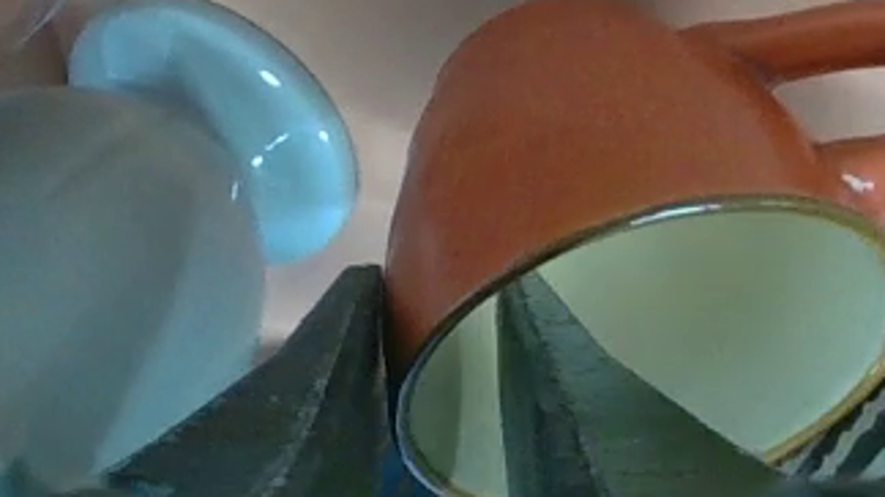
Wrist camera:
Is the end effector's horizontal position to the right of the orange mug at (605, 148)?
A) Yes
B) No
B) No

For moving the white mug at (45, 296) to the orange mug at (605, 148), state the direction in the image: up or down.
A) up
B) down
A) up

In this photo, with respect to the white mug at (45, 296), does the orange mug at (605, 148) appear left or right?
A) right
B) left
A) right

